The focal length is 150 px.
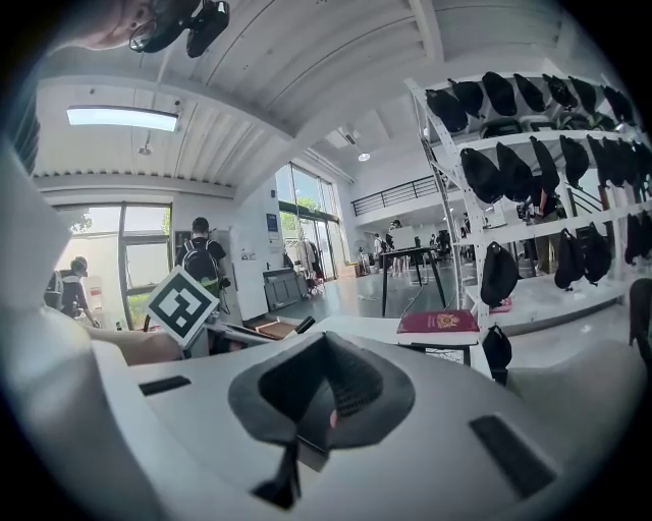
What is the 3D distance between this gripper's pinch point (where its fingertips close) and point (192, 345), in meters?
0.151

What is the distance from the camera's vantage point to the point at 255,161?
2181 millimetres

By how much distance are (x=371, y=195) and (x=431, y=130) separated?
480.8cm

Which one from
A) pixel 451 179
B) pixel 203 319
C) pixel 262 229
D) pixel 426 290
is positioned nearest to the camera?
pixel 203 319

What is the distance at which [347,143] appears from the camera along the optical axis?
4.507 meters

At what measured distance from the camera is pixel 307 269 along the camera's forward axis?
3720 mm

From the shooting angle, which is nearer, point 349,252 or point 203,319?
point 203,319

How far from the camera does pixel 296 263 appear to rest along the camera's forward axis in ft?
12.524

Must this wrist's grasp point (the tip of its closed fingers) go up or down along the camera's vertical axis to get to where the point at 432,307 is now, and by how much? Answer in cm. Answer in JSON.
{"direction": "down", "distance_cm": 52.4}

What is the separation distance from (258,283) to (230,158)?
2.146 metres

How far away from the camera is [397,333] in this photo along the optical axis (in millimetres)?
384

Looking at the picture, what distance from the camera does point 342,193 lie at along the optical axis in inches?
218.75

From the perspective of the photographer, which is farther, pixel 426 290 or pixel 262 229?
pixel 262 229

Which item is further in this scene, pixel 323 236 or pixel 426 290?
pixel 323 236

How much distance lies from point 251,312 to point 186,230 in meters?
1.723

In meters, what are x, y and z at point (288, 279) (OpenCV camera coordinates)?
(-0.762, 0.449, 3.135)

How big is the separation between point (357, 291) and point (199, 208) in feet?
11.232

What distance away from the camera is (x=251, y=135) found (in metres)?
1.640

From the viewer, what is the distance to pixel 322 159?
469.4 centimetres

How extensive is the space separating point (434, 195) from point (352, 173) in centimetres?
313.6

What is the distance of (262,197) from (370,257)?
383.2 cm

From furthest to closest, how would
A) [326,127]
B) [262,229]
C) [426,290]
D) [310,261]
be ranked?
[310,261]
[262,229]
[426,290]
[326,127]

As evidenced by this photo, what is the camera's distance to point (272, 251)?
3345 mm

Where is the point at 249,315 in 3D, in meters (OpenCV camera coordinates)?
(-1.278, 0.977, 2.331)

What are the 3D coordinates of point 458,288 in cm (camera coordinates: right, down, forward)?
(98.7, 22.7, 91.3)

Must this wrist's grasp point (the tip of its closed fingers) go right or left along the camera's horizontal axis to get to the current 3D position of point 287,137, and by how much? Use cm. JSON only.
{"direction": "left", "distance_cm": 47.1}

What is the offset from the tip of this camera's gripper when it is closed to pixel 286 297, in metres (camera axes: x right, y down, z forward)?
(-0.766, 0.746, 2.867)
